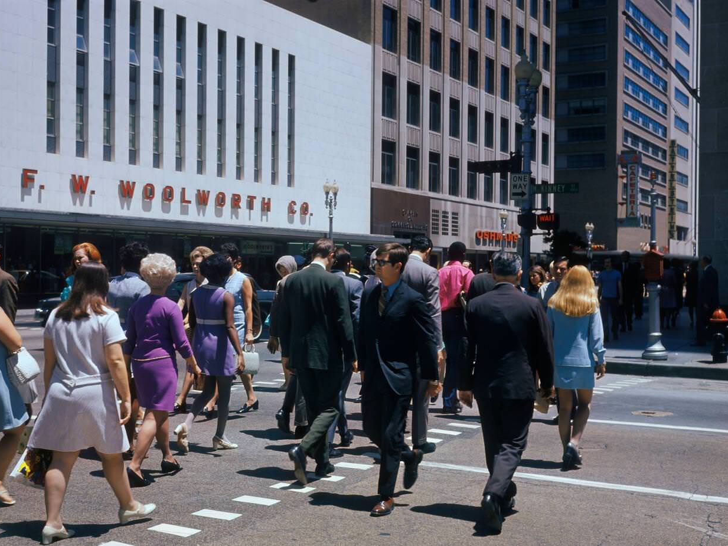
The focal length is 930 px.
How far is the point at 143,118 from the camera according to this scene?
122ft

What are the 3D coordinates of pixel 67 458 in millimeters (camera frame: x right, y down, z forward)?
(-1797, 1125, 5631)

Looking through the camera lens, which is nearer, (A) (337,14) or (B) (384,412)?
(B) (384,412)

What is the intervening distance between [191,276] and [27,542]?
13517 mm

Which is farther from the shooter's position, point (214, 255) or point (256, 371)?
point (256, 371)

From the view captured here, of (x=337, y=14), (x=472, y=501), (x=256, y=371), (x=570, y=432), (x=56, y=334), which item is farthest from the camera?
(x=337, y=14)

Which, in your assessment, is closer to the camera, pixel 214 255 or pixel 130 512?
pixel 130 512

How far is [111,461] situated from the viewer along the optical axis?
5.76 metres

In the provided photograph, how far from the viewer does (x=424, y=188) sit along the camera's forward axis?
52738mm

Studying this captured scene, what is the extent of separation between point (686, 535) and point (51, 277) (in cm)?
3038

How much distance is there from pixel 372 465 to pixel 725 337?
11950 mm

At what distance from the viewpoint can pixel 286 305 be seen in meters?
7.67

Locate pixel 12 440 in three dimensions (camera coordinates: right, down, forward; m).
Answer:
(-2.47, 1.17, 6.54)

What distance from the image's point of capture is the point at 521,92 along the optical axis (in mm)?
22081

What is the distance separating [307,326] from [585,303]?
2455 mm

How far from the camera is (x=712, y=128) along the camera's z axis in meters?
20.6

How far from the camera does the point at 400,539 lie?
5745mm

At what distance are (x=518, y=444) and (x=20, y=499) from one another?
3591mm

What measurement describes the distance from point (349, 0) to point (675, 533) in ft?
151

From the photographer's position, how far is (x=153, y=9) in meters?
37.7

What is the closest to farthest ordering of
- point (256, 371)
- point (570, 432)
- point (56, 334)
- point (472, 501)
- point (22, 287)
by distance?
point (56, 334) < point (472, 501) < point (570, 432) < point (256, 371) < point (22, 287)

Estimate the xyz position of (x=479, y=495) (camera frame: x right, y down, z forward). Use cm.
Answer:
(86, 166, 694)

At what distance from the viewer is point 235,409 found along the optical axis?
1112 cm
